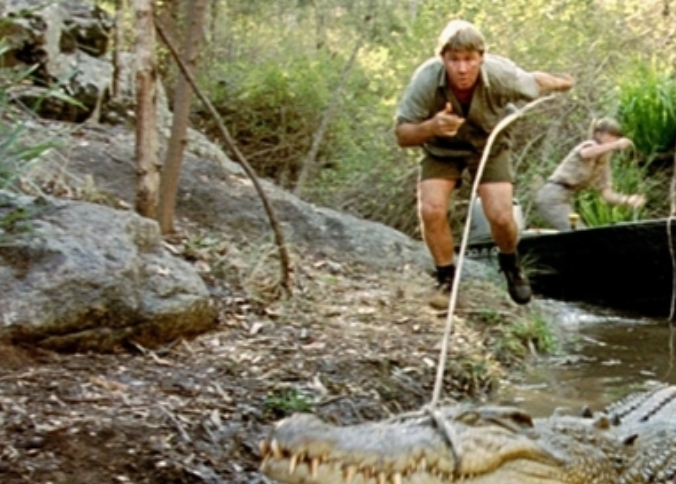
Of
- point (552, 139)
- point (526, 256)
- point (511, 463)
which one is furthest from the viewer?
point (552, 139)

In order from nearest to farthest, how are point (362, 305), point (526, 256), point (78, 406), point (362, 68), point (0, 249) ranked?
point (78, 406) → point (0, 249) → point (362, 305) → point (526, 256) → point (362, 68)

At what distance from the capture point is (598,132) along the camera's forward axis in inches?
420

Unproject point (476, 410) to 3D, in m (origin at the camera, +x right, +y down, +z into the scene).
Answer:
(0.41, 0.50, 3.26)

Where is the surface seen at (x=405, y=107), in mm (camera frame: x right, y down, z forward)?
(406, -799, 6720)

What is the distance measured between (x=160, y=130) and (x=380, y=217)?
394 cm

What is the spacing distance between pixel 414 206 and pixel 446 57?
247 inches

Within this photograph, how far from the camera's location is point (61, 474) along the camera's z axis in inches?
145

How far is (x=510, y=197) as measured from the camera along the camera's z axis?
23.4 ft

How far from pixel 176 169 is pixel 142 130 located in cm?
56

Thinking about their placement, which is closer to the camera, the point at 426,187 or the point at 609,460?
the point at 609,460

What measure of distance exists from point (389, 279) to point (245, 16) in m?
12.6

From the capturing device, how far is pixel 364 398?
205 inches

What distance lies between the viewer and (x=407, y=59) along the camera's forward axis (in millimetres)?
14074

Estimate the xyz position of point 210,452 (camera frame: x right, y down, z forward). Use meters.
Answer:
(-0.47, 0.79, 4.21)

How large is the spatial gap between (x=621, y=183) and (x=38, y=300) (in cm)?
809

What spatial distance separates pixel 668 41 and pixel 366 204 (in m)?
4.43

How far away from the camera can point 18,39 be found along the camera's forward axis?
879cm

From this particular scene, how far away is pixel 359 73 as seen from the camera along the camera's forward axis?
1525 cm

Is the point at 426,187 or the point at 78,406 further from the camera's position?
the point at 426,187

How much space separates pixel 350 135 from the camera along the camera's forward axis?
13.8m

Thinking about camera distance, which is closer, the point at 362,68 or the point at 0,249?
the point at 0,249

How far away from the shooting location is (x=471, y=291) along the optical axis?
8.09m
